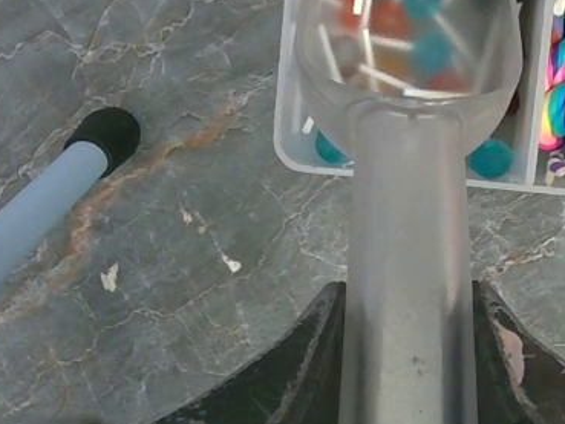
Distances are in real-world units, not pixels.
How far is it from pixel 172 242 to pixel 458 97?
142mm

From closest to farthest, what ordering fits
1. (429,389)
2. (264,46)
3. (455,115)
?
1. (429,389)
2. (455,115)
3. (264,46)

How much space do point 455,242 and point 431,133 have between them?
0.088ft

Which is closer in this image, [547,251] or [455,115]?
[455,115]

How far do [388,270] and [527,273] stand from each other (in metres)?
0.122

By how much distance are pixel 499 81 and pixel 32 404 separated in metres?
0.220

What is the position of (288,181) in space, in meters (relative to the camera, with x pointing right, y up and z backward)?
(0.003, 0.011, -0.248)

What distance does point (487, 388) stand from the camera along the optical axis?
8.9cm

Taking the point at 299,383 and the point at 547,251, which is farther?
the point at 547,251

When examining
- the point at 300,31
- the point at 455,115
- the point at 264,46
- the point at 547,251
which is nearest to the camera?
the point at 455,115

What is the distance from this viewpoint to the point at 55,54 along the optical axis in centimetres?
26.7

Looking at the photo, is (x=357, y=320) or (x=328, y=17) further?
(x=328, y=17)

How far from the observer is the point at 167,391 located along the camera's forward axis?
0.265 metres

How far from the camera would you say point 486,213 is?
230 mm

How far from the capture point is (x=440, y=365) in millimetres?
117

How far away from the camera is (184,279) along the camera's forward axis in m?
0.260

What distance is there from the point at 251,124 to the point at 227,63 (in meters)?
0.024

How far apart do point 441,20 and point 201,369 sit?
163 millimetres

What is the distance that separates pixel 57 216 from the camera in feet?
0.698

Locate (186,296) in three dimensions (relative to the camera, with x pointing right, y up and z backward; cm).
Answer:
(-3.5, -3.2, -26.1)

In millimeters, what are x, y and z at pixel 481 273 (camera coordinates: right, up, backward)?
(72, -22, -232)

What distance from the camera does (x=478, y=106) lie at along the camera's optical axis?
15.1 cm

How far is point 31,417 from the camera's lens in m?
0.280
